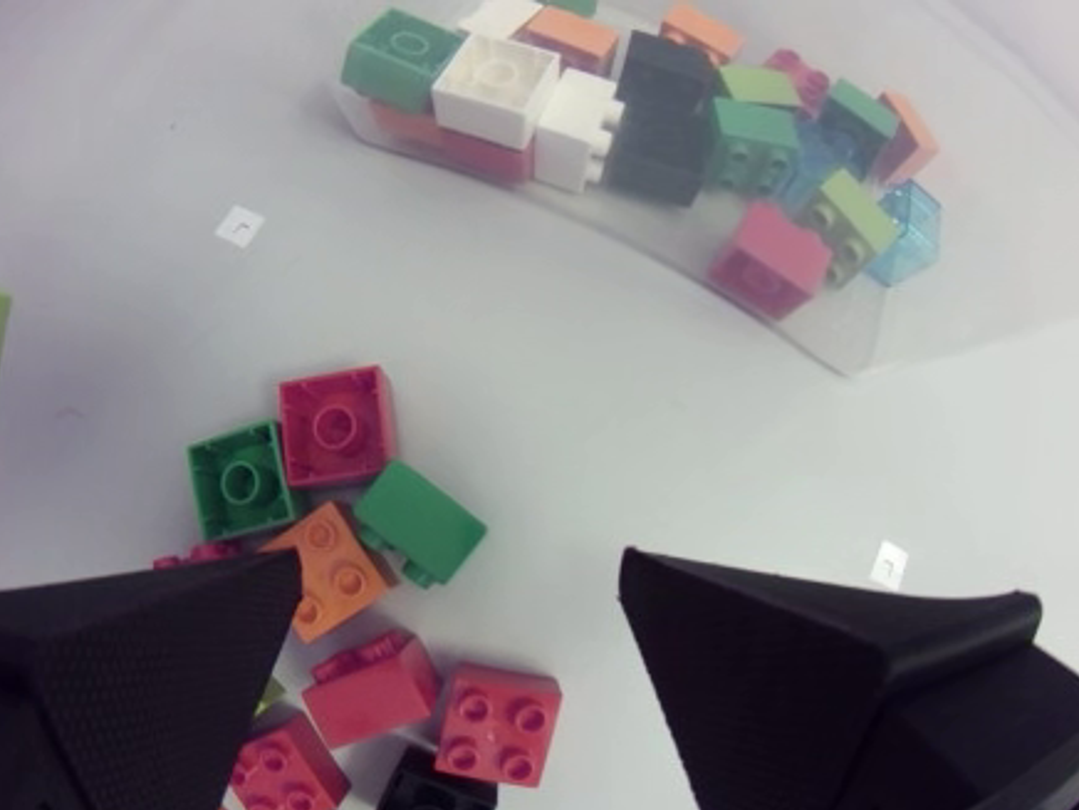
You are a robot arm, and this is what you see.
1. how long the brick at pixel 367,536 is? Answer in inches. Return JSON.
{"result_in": 1.3}
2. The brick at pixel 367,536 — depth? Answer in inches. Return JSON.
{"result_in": 5.8}
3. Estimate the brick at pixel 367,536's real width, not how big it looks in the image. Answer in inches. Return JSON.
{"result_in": 0.8}
